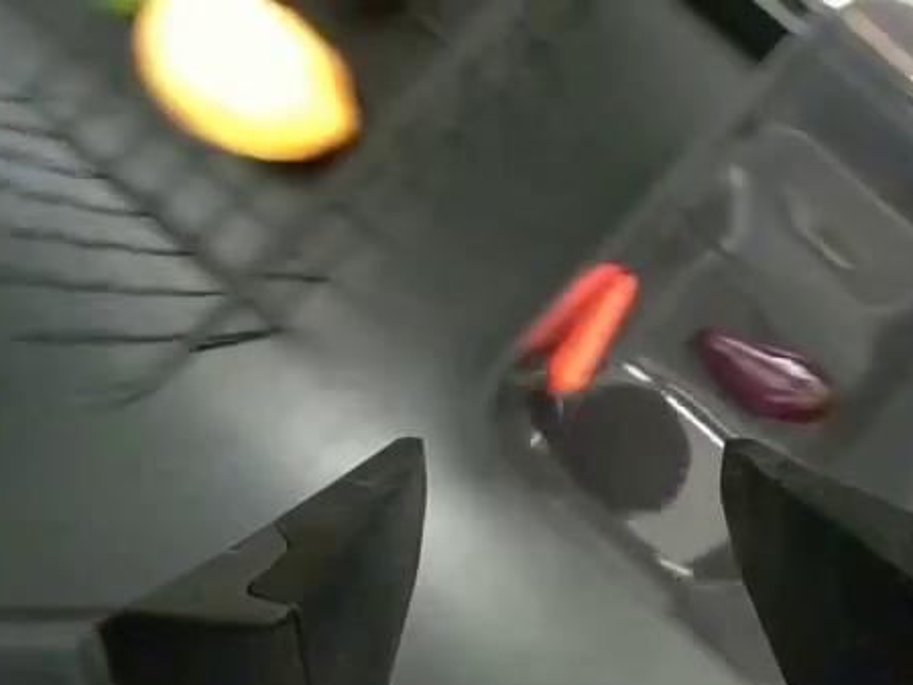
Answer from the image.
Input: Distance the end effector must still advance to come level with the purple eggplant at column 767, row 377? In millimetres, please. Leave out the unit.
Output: 152
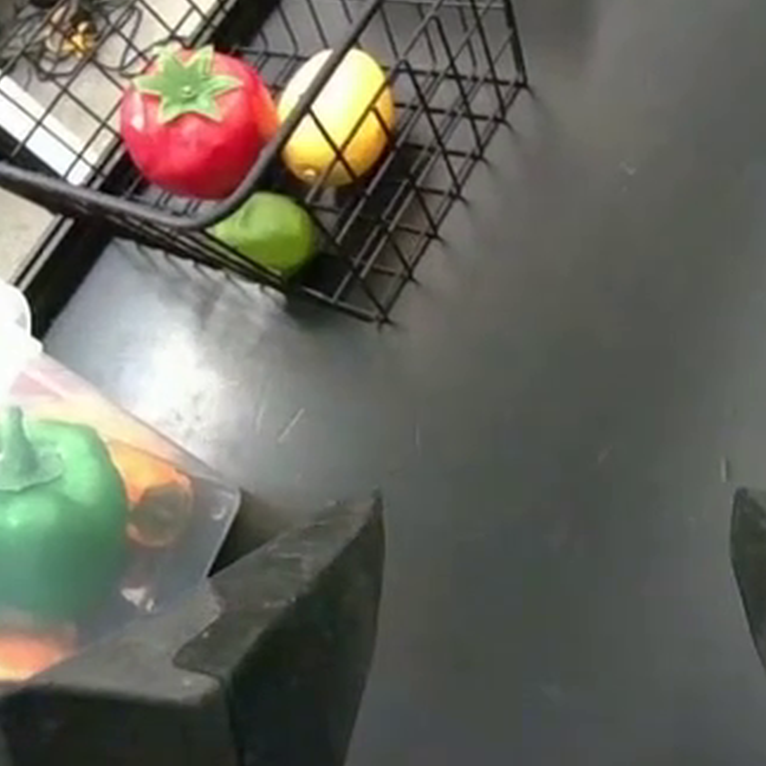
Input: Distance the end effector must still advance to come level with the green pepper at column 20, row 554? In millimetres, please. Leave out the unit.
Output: 127
